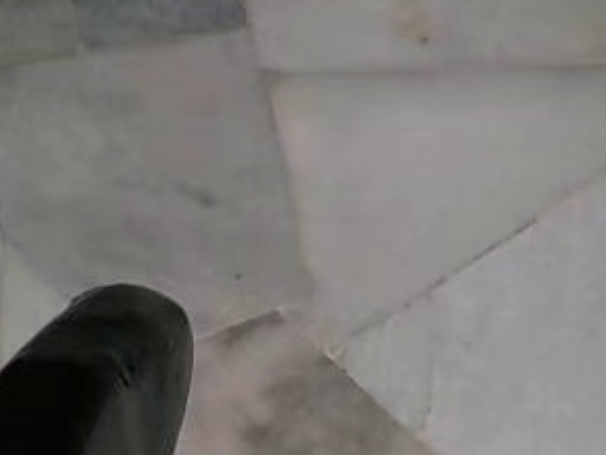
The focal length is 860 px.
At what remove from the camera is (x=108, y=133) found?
775mm

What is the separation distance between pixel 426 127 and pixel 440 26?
77mm

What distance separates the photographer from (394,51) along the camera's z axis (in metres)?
0.656

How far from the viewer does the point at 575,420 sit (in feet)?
2.088

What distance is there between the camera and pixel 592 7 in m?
0.594

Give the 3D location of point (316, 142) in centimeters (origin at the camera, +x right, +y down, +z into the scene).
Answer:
(1.2, -6.9, 69.2)

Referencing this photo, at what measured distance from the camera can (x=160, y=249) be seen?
76.9 cm

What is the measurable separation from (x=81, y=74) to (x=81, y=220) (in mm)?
131

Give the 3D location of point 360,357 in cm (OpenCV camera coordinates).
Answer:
(4.9, 10.9, 70.2)

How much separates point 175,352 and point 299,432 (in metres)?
0.661

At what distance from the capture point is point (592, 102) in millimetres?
603

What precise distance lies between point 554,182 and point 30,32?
1.595ft

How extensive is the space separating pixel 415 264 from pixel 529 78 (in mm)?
169

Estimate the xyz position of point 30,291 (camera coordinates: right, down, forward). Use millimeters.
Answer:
(-262, 63, 842)

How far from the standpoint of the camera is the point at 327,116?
68.6 cm

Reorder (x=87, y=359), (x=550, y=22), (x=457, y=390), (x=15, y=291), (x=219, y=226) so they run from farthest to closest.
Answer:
(x=15, y=291) → (x=219, y=226) → (x=457, y=390) → (x=550, y=22) → (x=87, y=359)

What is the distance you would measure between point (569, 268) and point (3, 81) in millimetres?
542

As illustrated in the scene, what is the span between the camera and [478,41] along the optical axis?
2.065 feet

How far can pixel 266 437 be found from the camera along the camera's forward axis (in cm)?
74.9

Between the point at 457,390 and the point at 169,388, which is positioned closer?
the point at 169,388

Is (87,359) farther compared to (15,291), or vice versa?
(15,291)

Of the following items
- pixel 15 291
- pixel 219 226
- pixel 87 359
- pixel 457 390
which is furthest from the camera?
pixel 15 291
